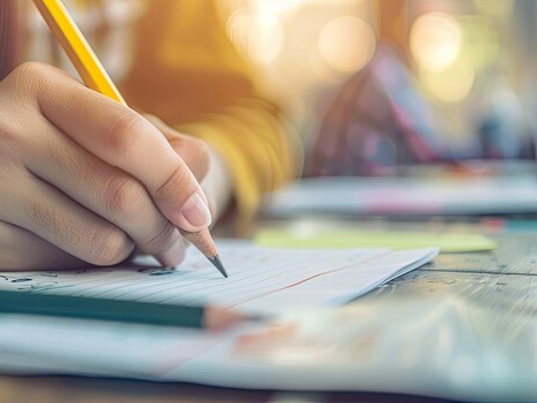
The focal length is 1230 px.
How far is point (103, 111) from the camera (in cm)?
37.8
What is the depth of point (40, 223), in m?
0.398
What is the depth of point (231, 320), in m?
0.317
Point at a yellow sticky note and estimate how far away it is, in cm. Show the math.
Location: (374, 239)
Opposite edges: (255, 239), (496, 243)
Apparent size = sqrt((496 - 255)^2 + (243 - 239)^2) = 241 px
Physical size ≈ 10.1 cm
Depth = focal length * physical size / apparent size = 1230 * 10.1 / 241 = 51.5 cm
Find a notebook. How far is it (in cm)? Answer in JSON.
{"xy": [203, 281], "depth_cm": 37.8}
